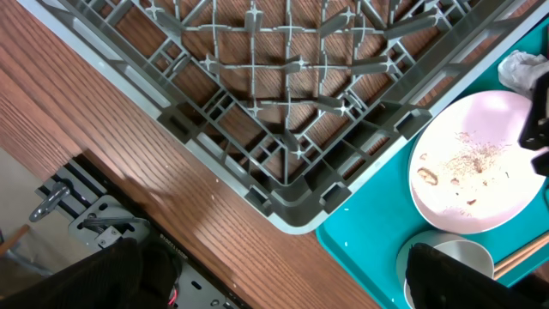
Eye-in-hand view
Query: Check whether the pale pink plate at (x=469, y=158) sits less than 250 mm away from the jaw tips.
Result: No.
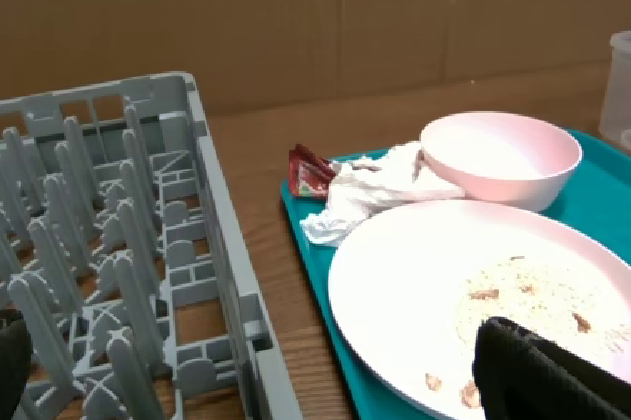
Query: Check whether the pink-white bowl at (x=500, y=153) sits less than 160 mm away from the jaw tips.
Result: No.
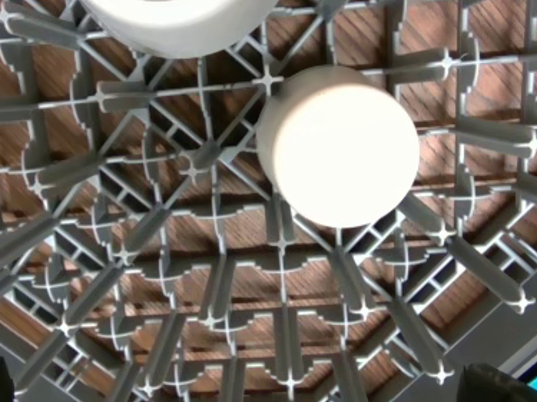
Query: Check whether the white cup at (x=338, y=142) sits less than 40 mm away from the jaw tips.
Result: No.
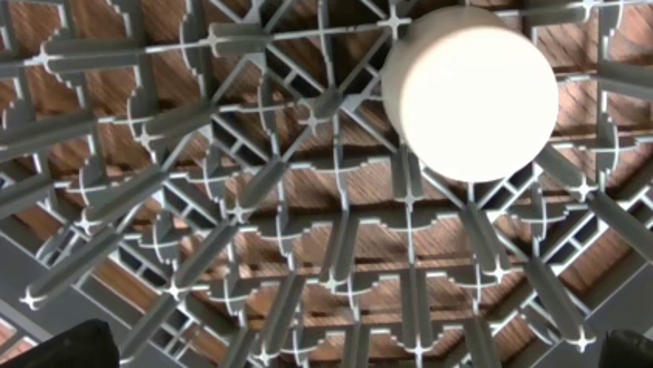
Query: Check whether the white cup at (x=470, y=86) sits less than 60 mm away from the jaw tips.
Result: No.
